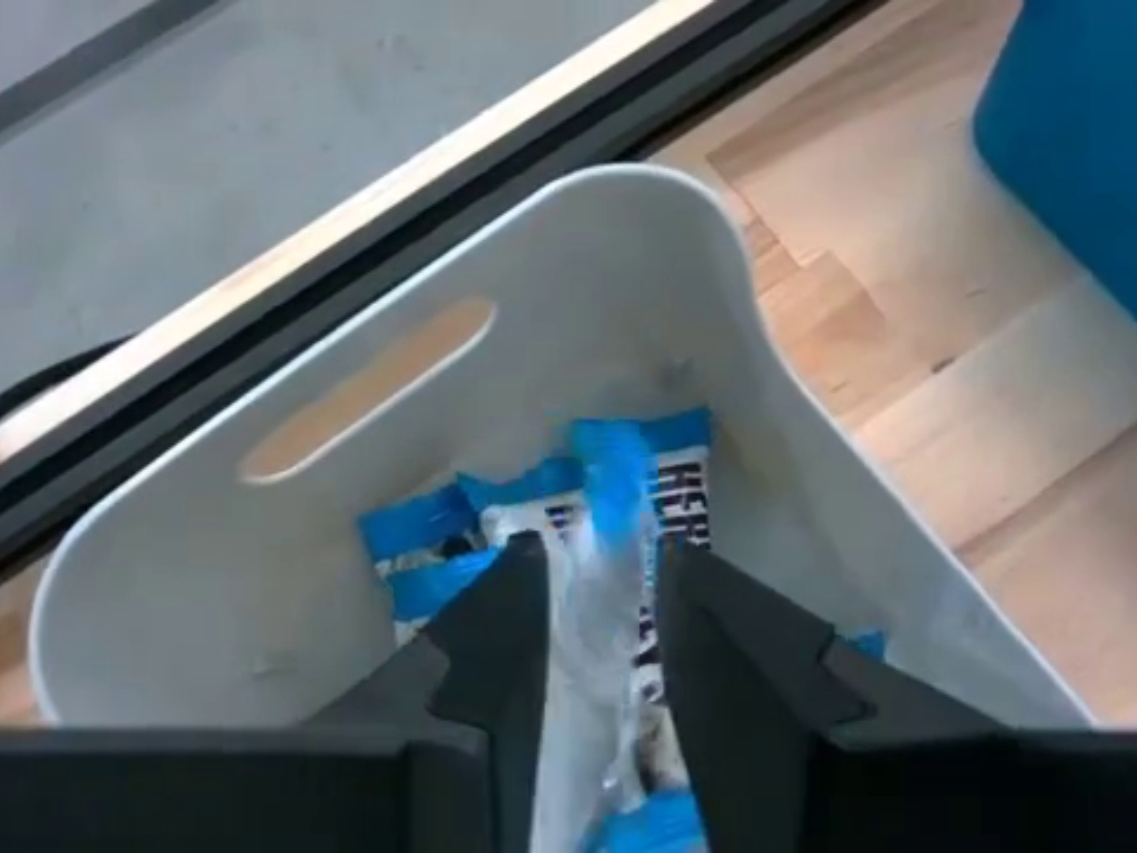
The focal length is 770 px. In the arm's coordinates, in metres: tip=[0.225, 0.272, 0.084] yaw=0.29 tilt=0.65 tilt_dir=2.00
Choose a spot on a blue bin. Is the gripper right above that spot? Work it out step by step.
Blue bin: at (1128, 140)
Going straight down, the gripper lands at: (608, 599)
Gap right in the image: about 0.116 m
Gap up in the image: about 0.095 m
Image right, in the arm's axes = (cos(yaw), sin(yaw)) = (cos(0.29), sin(0.29)) = (0.958, 0.286)
Image up, in the arm's axes = (-sin(yaw), cos(yaw)) = (-0.286, 0.958)
Move = gap right * image right + gap up * image up = 0.116 * (0.958, 0.286) + 0.095 * (-0.286, 0.958) = (0.084, 0.124) m
Goal = tip + move = (0.225, 0.272) + (0.084, 0.124) = (0.309, 0.396) m
Distance to move = sqrt(0.084^2 + 0.124^2) = 0.150 m
Lined up (within 0.02 m)? 0.150 >= 0.02, so no
